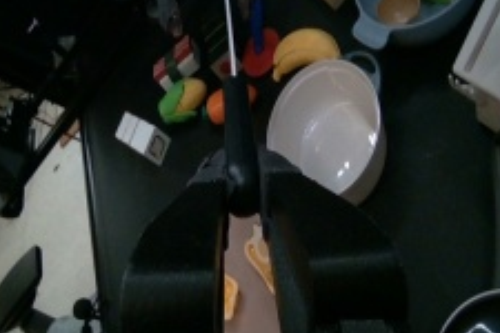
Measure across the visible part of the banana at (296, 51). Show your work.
Real span ≈ 7.8 cm
Endpoints: (274, 60), (331, 37)
Span in the image = √((331 - 274)² + (60 - 37)²) = 61 px
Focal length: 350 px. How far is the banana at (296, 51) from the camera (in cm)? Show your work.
Depth = focal length × real span / span in the image = 350 × 7.8 / 61 = 44.8 cm
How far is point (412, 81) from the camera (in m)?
0.38
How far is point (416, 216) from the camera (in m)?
0.33
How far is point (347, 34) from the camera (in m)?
0.44
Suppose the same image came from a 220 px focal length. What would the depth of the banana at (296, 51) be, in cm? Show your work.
Depth = focal length × real span / span in the image = 220 × 7.8 / 61 = 28.1 cm
